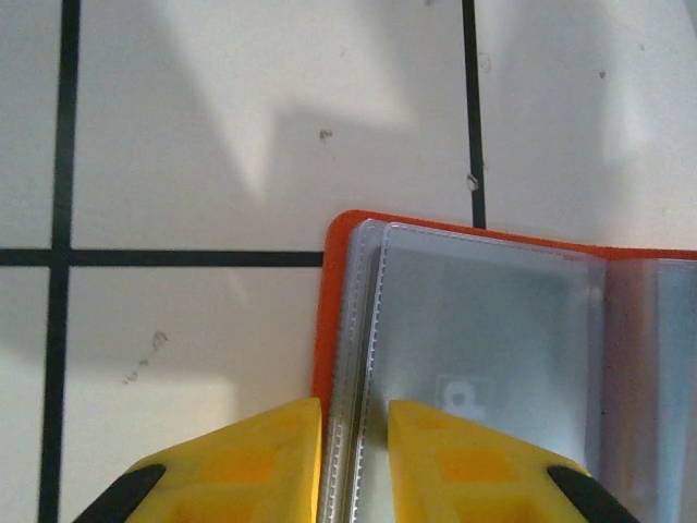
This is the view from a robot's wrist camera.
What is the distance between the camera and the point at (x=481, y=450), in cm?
7.0 cm, roughly.
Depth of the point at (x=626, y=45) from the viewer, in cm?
About 13.3 cm.
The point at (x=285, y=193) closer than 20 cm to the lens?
Yes.
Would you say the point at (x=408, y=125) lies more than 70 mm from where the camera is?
Yes.
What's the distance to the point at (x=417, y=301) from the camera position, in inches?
Around 3.9 in.
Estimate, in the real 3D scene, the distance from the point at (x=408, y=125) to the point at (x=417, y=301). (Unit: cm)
Around 4.7 cm.
